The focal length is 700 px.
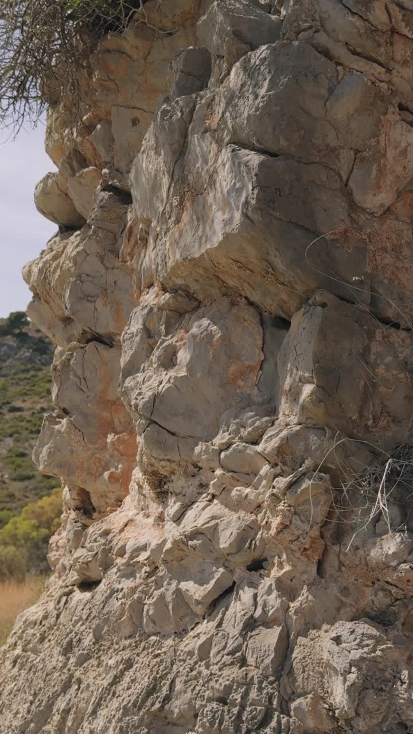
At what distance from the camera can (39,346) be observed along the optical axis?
27500mm

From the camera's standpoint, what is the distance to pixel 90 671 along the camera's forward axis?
3709 millimetres

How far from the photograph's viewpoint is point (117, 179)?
556cm

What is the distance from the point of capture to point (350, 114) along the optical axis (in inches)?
129

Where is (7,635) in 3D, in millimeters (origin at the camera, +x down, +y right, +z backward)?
(2726, -2026, -7109)

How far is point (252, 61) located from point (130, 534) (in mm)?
2617

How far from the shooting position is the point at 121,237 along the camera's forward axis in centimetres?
552

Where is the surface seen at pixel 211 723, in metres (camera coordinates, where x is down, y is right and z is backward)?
(1.51, 0.02, -2.96)

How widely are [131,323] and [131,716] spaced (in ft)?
7.31

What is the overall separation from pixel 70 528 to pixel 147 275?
99.7 inches

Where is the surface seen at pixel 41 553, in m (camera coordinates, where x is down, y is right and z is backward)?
(3.04, -2.69, -11.40)

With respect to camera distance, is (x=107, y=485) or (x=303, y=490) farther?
(x=107, y=485)

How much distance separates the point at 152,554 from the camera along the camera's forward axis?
3.64 m

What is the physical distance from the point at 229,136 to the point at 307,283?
882 mm

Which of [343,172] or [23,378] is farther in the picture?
[23,378]

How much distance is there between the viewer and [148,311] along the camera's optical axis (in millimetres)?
4242

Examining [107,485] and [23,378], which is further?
[23,378]

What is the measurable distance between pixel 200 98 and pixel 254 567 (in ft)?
8.13

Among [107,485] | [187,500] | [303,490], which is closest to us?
[303,490]

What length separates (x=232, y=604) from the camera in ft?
10.4

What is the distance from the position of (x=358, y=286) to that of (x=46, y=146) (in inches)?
161

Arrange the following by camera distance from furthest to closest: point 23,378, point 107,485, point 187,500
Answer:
point 23,378 → point 107,485 → point 187,500

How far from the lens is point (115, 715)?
3326 millimetres
